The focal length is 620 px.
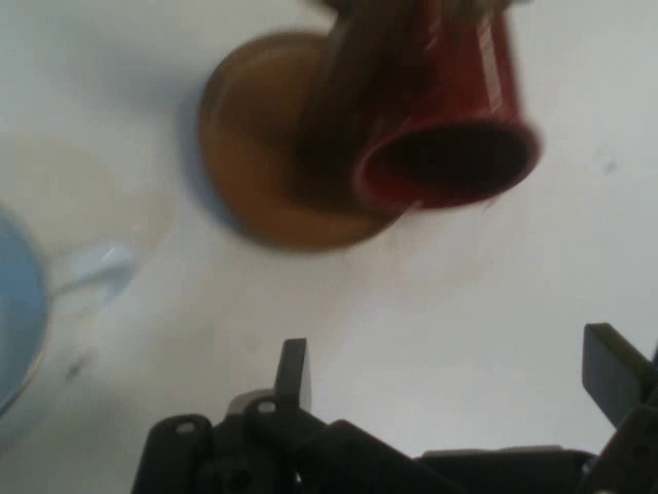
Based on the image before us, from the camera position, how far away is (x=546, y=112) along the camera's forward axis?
1.534 ft

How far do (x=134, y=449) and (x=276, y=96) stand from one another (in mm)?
225

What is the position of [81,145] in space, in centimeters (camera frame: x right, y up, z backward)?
(-14.6, 6.0, -37.0)

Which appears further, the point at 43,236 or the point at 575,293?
the point at 575,293

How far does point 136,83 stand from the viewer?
39.0 centimetres

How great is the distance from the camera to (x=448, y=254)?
0.412 meters

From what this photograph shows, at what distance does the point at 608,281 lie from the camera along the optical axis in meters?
0.438

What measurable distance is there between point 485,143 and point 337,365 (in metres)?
0.158

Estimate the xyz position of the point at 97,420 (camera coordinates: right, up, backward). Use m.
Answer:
(-0.122, -0.091, -0.329)

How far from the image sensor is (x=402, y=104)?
0.300 m

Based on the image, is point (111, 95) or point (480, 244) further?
point (480, 244)

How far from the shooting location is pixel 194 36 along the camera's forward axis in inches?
16.19

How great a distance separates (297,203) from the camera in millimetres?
383

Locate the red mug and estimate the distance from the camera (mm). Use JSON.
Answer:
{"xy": [443, 124], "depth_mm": 289}

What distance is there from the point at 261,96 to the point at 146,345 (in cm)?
16.9

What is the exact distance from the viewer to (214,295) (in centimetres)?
36.5

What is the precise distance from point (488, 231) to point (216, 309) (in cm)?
19.2

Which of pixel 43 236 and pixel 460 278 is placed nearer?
pixel 43 236
